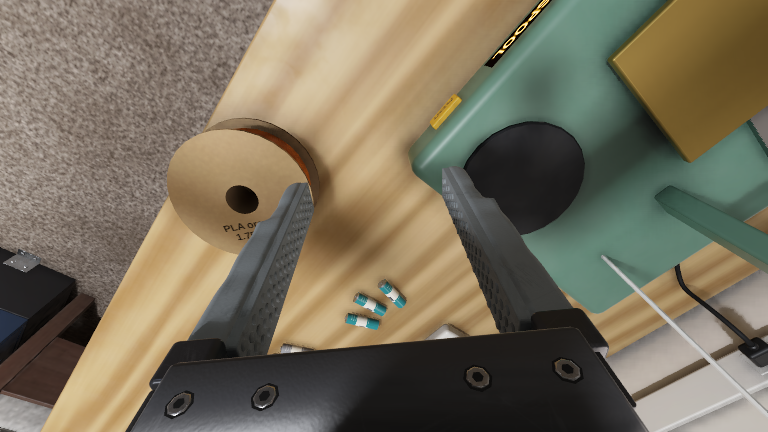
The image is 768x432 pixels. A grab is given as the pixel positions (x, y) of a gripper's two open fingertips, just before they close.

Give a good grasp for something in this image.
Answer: [[333, 309], [390, 326]]

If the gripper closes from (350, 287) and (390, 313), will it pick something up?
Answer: Yes

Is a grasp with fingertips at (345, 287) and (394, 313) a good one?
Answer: Yes

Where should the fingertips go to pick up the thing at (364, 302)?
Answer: [[363, 311], [378, 290]]

